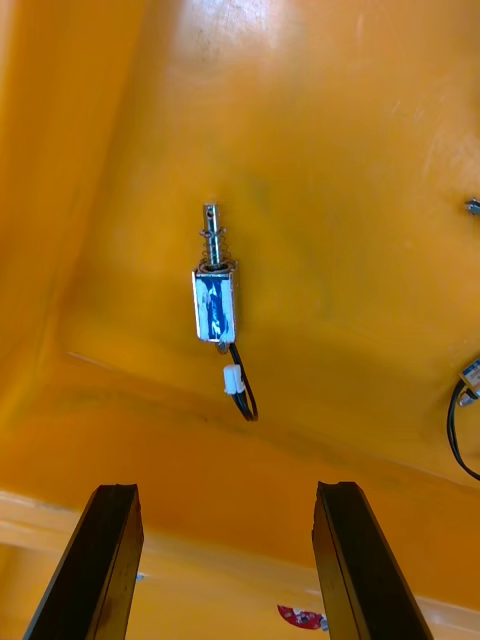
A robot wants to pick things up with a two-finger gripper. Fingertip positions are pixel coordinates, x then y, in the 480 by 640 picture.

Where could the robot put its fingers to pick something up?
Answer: [[166, 280], [264, 280]]

